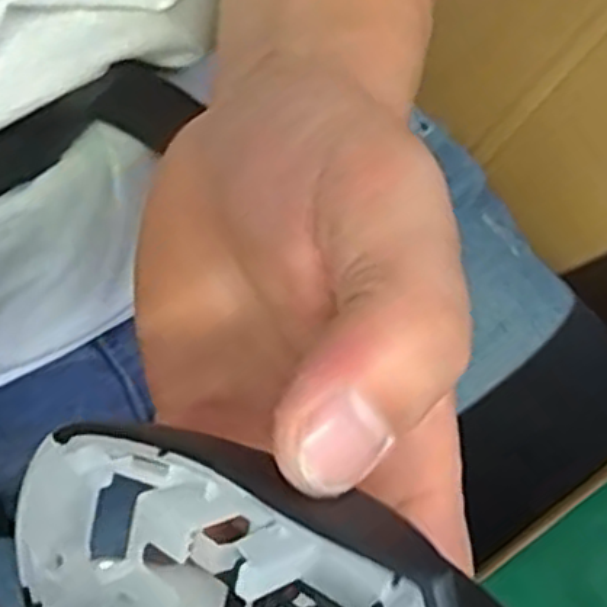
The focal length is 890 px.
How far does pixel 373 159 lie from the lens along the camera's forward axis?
0.166 meters

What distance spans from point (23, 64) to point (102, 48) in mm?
24

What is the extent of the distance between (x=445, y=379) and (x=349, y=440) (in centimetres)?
2.0

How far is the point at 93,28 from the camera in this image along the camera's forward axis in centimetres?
28.5

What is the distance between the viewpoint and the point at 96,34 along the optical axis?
0.931 ft

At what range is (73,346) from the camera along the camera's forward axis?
1.113 feet

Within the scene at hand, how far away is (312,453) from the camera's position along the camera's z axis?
0.140 m

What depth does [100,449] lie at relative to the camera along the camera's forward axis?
0.566 ft

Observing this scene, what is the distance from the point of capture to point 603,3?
474 mm

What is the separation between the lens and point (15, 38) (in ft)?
0.900

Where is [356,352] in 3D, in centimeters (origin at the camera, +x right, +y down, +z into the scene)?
(0.9, 0.8, 14.3)

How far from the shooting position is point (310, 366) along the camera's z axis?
14.4 centimetres

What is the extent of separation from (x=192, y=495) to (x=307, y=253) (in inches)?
2.15

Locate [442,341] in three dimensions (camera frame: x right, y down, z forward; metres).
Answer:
(0.023, 0.006, 0.145)

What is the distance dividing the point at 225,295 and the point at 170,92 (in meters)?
0.131

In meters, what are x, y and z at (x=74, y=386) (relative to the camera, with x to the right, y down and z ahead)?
(-0.086, 0.032, 0.353)
